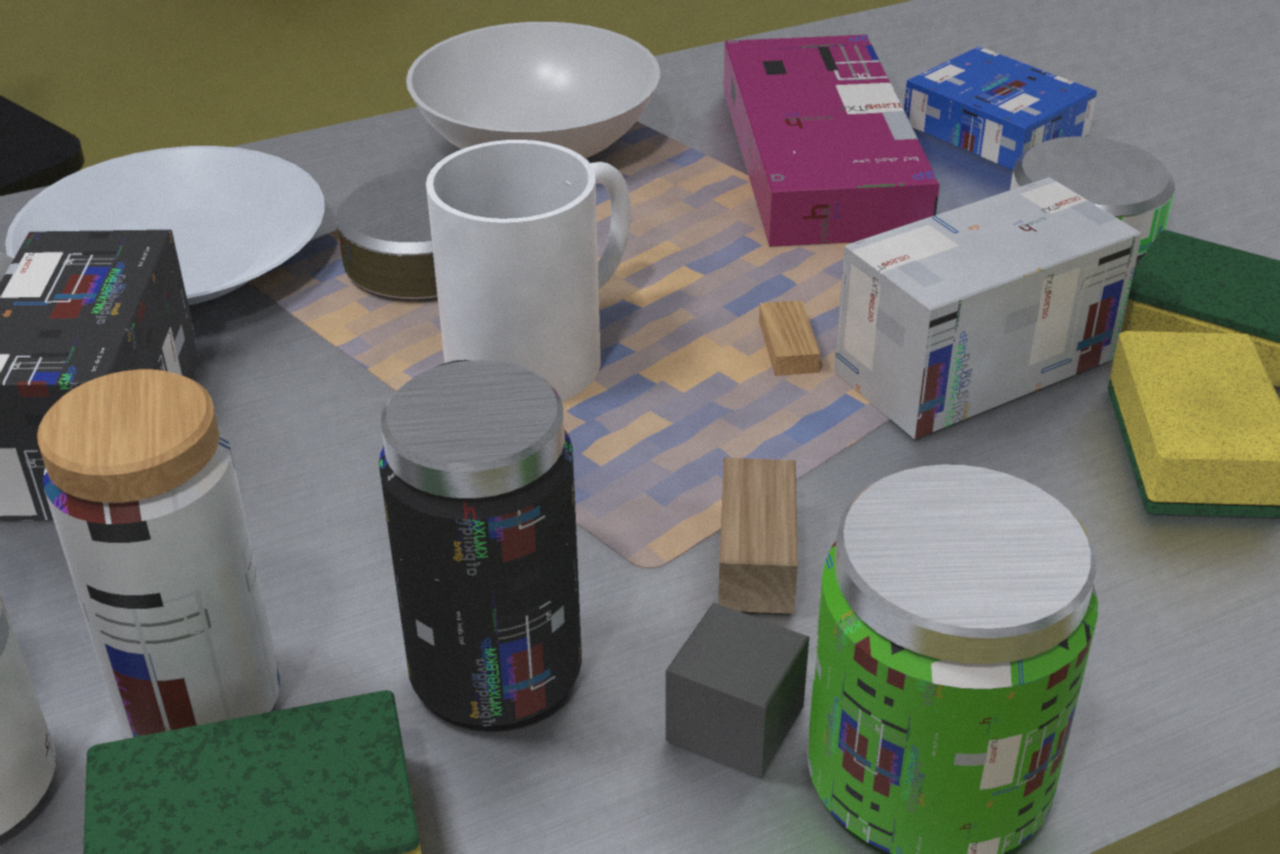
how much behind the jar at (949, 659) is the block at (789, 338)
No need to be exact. approximately 0.29 m
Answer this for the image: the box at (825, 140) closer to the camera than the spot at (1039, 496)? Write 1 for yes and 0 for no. 0
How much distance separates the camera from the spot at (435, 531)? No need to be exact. approximately 0.52 m
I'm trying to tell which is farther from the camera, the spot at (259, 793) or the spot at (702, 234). the spot at (702, 234)
